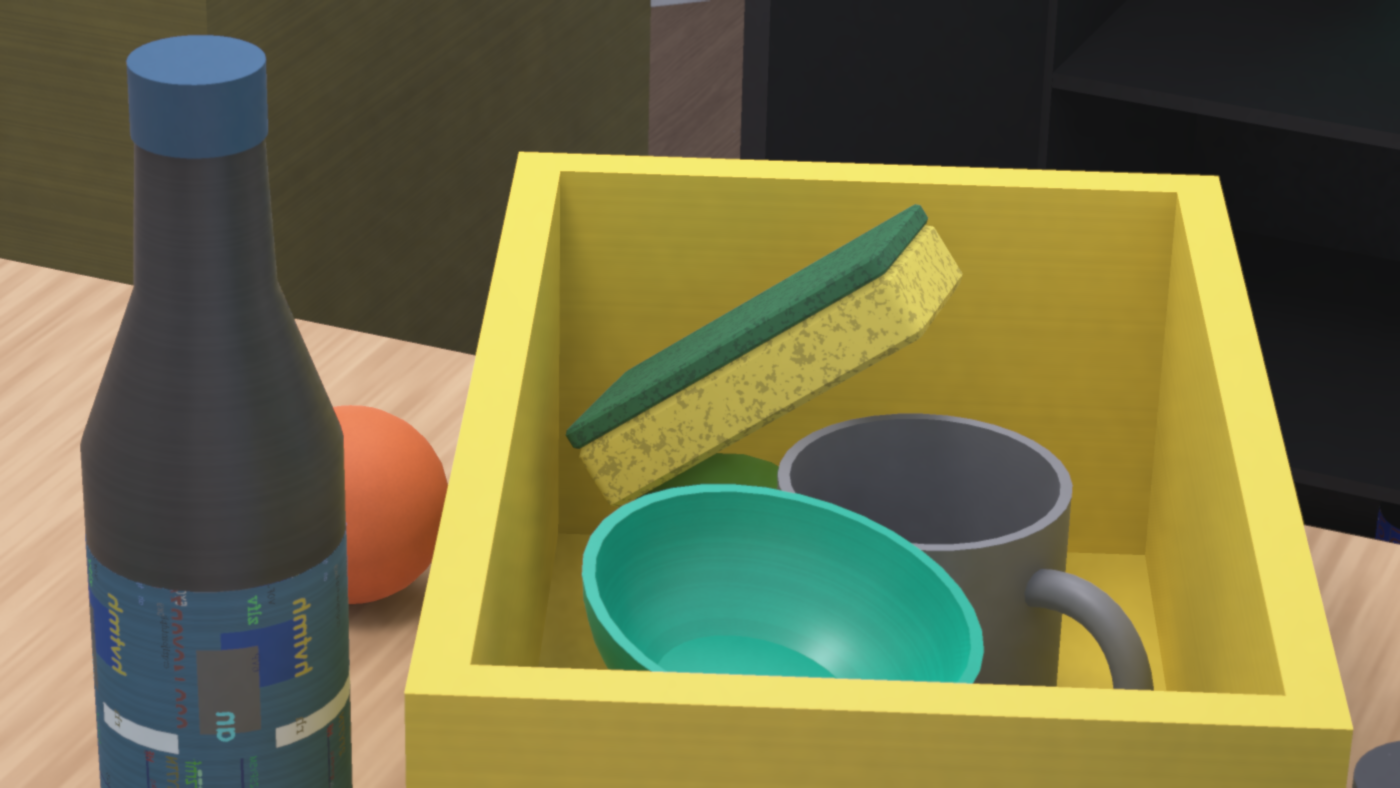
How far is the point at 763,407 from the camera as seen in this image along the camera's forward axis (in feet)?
3.07

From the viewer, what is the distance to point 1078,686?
99.0 centimetres

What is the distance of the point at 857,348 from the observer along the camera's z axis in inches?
36.47

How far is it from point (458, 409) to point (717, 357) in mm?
222

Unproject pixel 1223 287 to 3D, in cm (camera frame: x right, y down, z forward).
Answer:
(13.9, -2.8, 94.9)

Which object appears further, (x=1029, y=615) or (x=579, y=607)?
(x=579, y=607)

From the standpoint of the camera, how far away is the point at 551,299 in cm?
99.3

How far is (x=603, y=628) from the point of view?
79.9 cm

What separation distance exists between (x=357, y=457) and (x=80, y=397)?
7.04 inches

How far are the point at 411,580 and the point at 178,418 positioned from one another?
0.24 m

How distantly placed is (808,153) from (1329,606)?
2.231 ft

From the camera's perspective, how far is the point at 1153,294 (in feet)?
3.35

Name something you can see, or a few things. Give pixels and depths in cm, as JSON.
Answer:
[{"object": "bowl", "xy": [771, 591], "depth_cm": 86.2}]

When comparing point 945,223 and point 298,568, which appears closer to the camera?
point 298,568

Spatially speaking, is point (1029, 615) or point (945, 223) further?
point (945, 223)

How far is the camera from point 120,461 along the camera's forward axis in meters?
0.80

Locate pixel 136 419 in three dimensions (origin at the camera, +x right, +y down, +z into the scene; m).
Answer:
(-0.125, 0.006, 0.792)

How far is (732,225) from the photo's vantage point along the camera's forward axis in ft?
3.33
